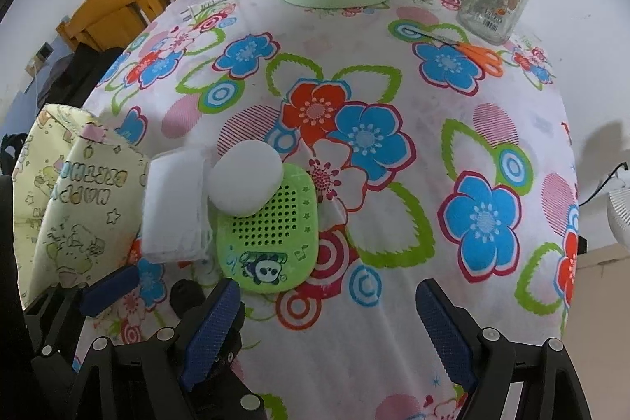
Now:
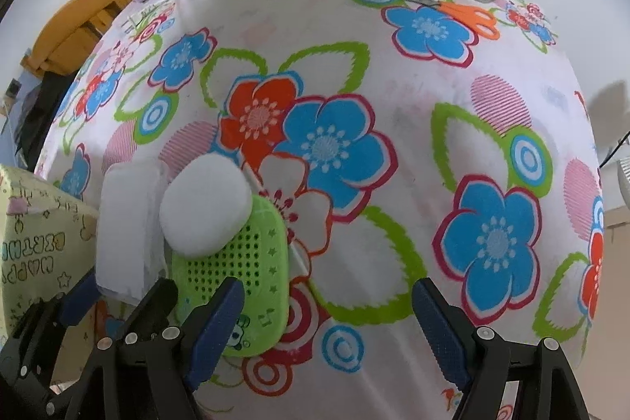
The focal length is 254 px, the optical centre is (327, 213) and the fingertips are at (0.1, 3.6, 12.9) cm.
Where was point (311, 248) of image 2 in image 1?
[348, 206]
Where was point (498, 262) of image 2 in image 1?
[486, 235]
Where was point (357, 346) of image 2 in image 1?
[377, 284]
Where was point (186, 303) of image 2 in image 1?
[230, 250]
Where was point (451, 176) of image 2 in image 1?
[453, 170]
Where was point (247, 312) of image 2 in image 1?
[286, 250]
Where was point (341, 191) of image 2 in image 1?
[375, 169]
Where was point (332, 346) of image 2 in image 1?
[357, 282]
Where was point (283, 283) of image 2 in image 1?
[315, 226]
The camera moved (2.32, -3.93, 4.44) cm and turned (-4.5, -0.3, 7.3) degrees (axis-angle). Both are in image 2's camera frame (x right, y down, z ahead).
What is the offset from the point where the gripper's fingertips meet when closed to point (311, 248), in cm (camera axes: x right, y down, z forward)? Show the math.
Match in image 1: (348, 206)
Lens distortion: small
Without the rotation = (348, 206) rotated by (4.5, 0.3, -7.3) degrees = (347, 183)
Disparity in y = 183 - 248 = -65 px
Pixels from centre = 183 - 213 = -30 px
Depth = (focal length * move down - pixels from centre * move ahead) / disparity = (254 * (-3.93) - (-30) * 4.44) / (-65) = (-998.22 - (-133.2)) / (-65) = -865.02 / (-65) = 13.3 cm
Right of the camera = (x - centre x) * depth / focal length = (311 - 327) * 13.3 / 254 = -0.8 cm
Down from the camera = (y - centre y) * depth / focal length = (248 - 213) * 13.3 / 254 = 1.8 cm
Offset = (right, down, depth) - fingertips = (-0.8, 1.8, 13.3) - (0.1, 3.6, 12.9) = (-0.9, -1.8, 0.4) cm
Would closing now pinch that exact spot? maybe
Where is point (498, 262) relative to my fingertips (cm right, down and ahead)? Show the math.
Match in image 1: (486, 235)
Lens distortion: too large to triangulate
Depth ≈ 11.9 cm
Right of the camera ≈ 9.8 cm
Down from the camera ≈ 2.8 cm
Offset = (right, down, depth) - fingertips = (9.8, 2.8, 11.9) - (0.1, 3.6, 12.9) = (9.7, -0.8, -1.0) cm
Would closing now pinch that exact spot? no
